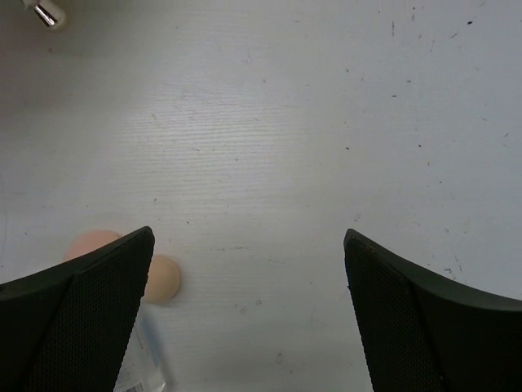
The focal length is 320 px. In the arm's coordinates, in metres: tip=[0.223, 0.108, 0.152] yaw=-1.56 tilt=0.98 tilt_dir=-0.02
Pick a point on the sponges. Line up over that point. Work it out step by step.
Sponges: at (159, 278)
Spot straight below the gripper: (247, 233)
Error right in the image ≈ -0.066 m
Error up in the image ≈ -0.033 m
Image right, in the arm's axes = (cos(yaw), sin(yaw)) = (cos(-1.56), sin(-1.56)) = (0.011, -1.000)
Image up, in the arm's axes = (-sin(yaw), cos(yaw)) = (1.000, 0.011)
Move = error right * image right + error up * image up = -0.066 * (0.011, -1.000) + (-0.033) * (1.000, 0.011) = (-0.034, 0.066) m
Target = tip + move = (0.223, 0.108) + (-0.034, 0.066) = (0.189, 0.174) m
Distance to move = sqrt((-0.034)^2 + 0.066^2) = 0.074 m
Lined up before moving (within 0.02 m)? 0.074 >= 0.02, so no
